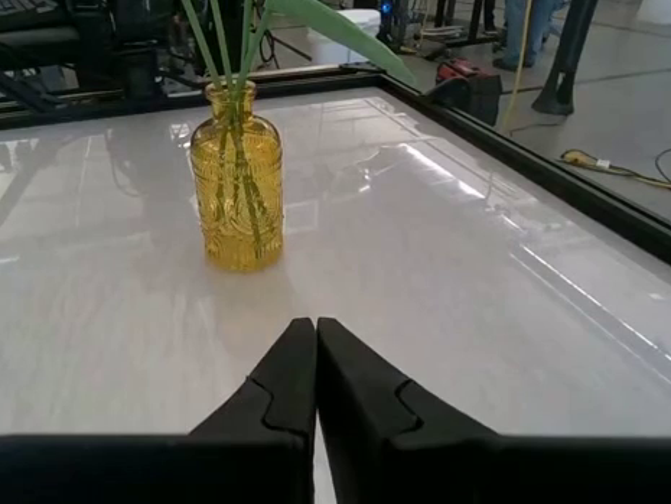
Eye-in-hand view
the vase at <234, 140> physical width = 6.1 cm.
